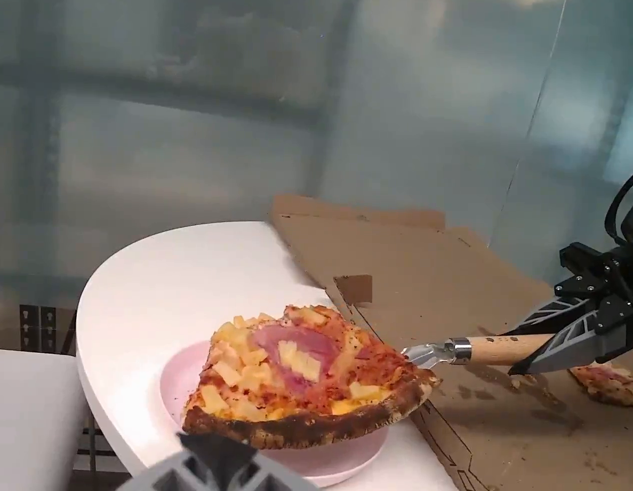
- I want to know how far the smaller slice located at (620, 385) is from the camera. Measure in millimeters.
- ~565 millimeters
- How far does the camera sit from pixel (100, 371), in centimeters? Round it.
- ~38 centimeters
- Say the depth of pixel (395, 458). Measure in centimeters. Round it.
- ~37 centimeters
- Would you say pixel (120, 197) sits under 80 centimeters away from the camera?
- No
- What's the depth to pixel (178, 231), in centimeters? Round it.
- ~79 centimeters
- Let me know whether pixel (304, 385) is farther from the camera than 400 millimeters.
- No
